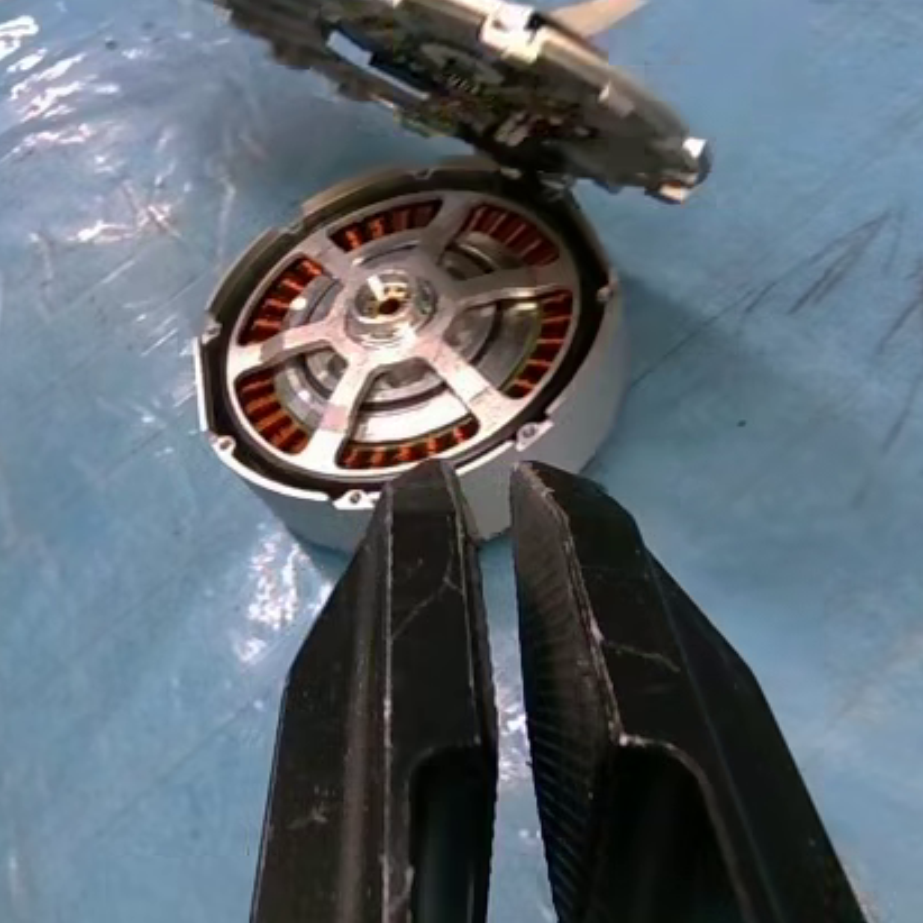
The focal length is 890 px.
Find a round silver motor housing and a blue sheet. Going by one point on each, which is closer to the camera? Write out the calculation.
Round silver motor housing: pixel (430, 315), depth ≈ 18.3 cm
Blue sheet: pixel (25, 162), depth ≈ 33.8 cm
Compare the depths: 18.3 < 33.8
Answer: round silver motor housing
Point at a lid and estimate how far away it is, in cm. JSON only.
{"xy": [490, 72], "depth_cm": 14.2}
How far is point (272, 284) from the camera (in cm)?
20.5
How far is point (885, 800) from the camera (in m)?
0.14
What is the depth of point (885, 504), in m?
0.16
